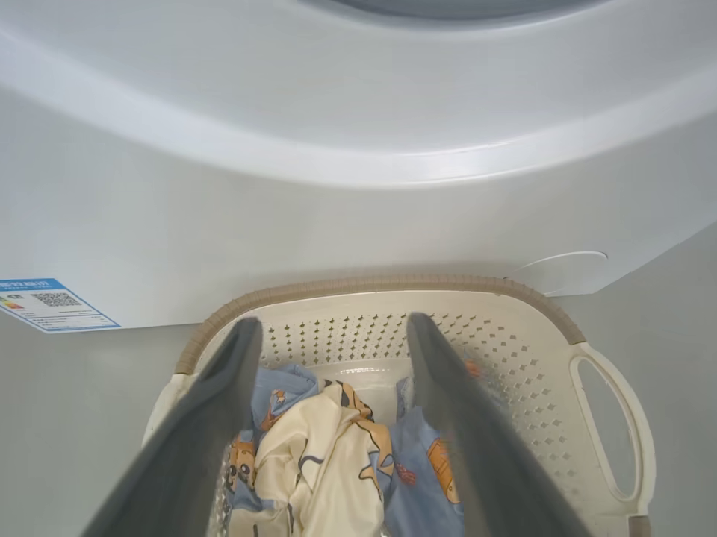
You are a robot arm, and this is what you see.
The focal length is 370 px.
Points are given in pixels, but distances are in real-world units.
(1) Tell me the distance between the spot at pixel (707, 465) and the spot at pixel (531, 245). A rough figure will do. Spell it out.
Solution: thirty-three centimetres
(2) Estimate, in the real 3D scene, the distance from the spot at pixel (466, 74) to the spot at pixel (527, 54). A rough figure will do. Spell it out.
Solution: three centimetres
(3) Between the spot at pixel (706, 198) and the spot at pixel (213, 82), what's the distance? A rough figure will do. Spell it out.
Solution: thirty-four centimetres
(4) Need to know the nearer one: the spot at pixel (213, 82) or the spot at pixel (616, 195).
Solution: the spot at pixel (213, 82)
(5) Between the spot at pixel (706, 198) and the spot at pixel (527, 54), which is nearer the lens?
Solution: the spot at pixel (527, 54)
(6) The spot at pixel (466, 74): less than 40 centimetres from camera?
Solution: yes
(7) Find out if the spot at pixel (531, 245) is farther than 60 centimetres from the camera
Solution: no
